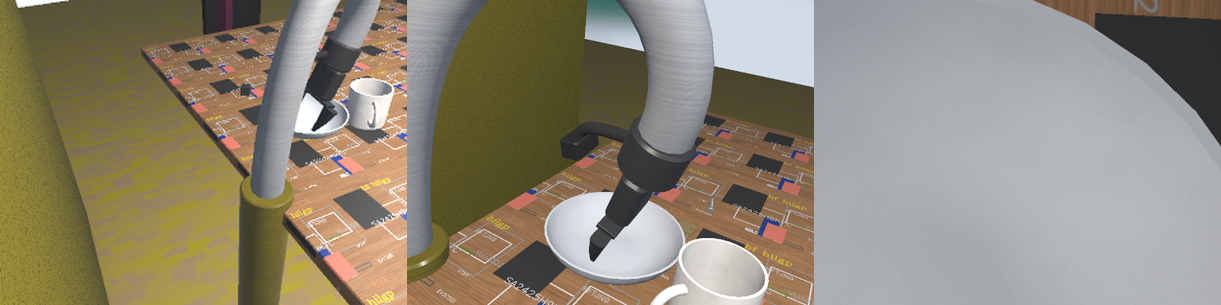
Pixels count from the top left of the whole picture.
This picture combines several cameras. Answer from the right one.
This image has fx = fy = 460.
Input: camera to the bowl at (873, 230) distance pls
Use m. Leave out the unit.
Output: 0.115
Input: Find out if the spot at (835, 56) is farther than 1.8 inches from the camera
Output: Yes.
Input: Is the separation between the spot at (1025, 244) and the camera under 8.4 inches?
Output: Yes.
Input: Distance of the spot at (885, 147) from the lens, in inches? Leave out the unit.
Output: 4.4
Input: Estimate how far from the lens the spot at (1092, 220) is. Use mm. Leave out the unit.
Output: 124
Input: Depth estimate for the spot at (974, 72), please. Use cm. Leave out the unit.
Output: 10.4
